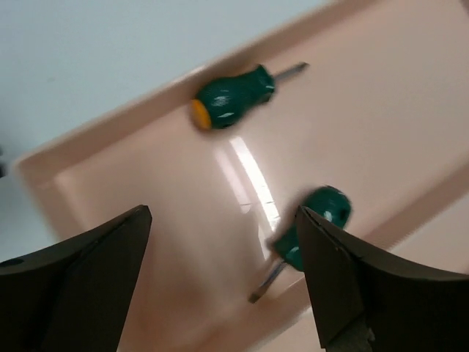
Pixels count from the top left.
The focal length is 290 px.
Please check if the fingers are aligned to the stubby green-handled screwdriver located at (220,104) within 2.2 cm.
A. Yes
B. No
A
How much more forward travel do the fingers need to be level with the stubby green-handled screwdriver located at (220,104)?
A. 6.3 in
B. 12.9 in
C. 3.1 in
C
